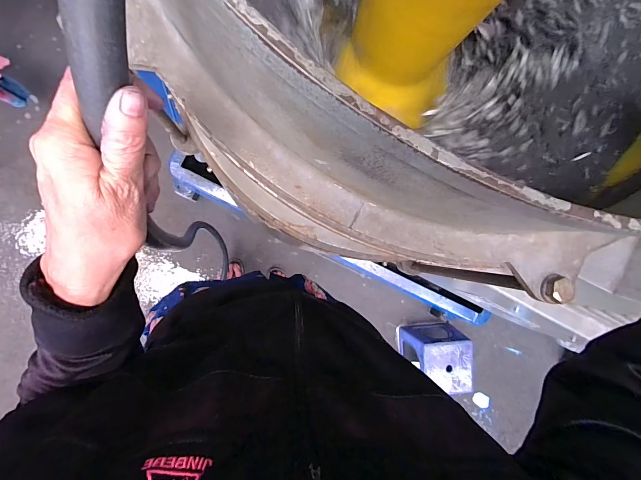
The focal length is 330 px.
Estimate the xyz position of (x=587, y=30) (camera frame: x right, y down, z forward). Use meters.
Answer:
(0.378, -0.297, 0.469)

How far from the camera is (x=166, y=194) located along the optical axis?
129.2cm

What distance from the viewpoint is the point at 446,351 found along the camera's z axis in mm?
1349

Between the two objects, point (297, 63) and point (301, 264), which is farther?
point (301, 264)

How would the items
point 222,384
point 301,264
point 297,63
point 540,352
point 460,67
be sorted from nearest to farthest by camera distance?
point 297,63, point 222,384, point 460,67, point 301,264, point 540,352

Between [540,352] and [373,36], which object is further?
[540,352]

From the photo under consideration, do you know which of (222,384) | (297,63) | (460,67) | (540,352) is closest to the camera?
(297,63)

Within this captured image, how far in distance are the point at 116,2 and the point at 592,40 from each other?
1.957 feet

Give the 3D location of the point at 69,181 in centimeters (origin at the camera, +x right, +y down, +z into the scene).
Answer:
(-12.6, -3.0, 16.6)

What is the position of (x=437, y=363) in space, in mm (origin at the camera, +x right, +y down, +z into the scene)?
(475, 502, 1342)

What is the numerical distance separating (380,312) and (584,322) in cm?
87.6

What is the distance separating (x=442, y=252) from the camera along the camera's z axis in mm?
308

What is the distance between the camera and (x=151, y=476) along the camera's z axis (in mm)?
175

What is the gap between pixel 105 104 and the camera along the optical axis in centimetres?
15.9

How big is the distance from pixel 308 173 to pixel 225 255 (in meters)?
0.998

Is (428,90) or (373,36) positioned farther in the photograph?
(428,90)

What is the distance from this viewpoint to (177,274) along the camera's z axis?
1313mm

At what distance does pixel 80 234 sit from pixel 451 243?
0.285 meters

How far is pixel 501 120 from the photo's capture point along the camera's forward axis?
0.474 m

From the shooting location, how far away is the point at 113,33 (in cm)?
14.2

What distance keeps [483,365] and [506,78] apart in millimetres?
1617

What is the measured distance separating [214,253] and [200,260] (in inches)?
2.33

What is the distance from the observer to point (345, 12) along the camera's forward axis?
0.556 m
